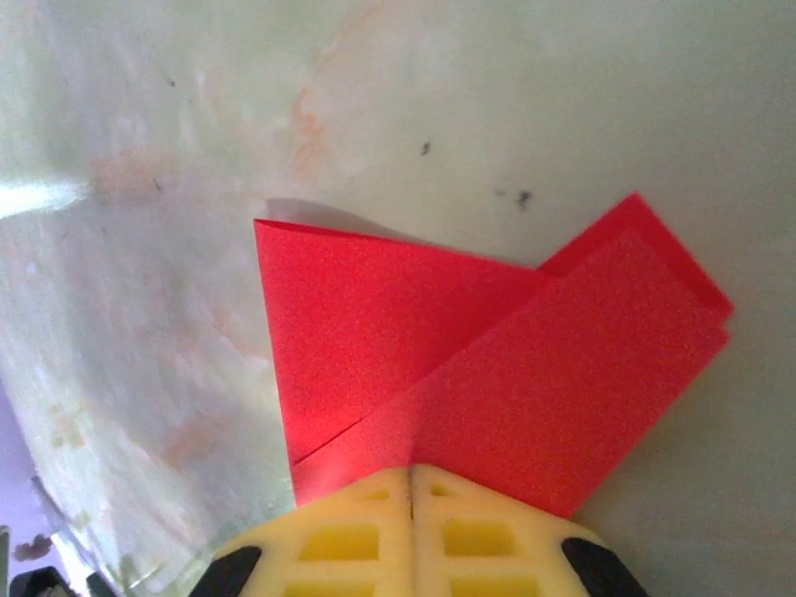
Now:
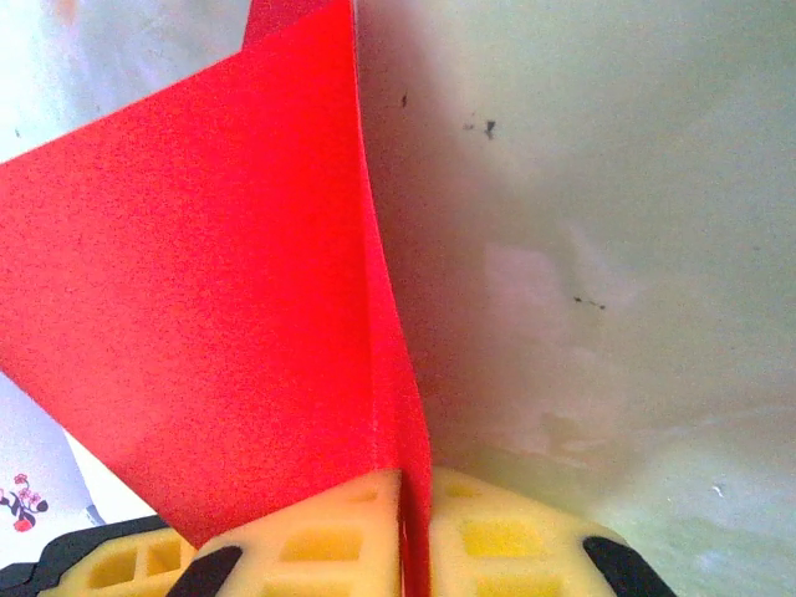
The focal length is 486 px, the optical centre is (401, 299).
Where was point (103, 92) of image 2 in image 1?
[72, 65]
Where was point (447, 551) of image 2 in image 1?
on the gripper
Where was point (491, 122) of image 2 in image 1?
[526, 192]
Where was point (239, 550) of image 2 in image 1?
on the gripper
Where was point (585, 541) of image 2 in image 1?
on the gripper
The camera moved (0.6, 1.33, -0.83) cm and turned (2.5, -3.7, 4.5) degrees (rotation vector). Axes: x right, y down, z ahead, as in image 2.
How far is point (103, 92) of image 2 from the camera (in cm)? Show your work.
Match in image 1: (72, 65)
Lens distortion: small
With the camera's turn undone = (72, 65) rotated by (-2.5, 3.7, -4.5) degrees = (106, 123)
Disparity in y = 123 - 92 = 31 px
Pixels from centre = 123 - 299 = -176 px
Depth = (focal length × move down - pixels from centre × move ahead) / disparity = (486 × 1.33 - (-176) × (-0.83)) / 31 = (646.38 - 146.08) / 31 = 500.3 / 31 = 16.1 cm
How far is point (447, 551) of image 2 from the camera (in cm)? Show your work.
Match in image 1: it moves with the camera, so can't triangulate
Depth ≈ 6.2 cm
